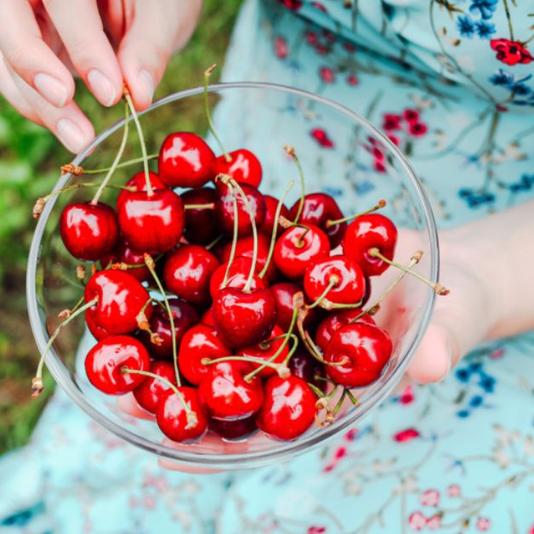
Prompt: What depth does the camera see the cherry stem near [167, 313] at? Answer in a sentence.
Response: The cherry stem near [167, 313] is at a depth of 358 millimetres.

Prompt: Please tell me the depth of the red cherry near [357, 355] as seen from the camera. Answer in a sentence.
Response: From the viewpoint of this photo, the red cherry near [357, 355] is 333 millimetres away.

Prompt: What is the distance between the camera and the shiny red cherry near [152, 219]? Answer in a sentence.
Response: The shiny red cherry near [152, 219] has a depth from the camera of 341 millimetres.

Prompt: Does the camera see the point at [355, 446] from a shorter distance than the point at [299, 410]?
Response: No

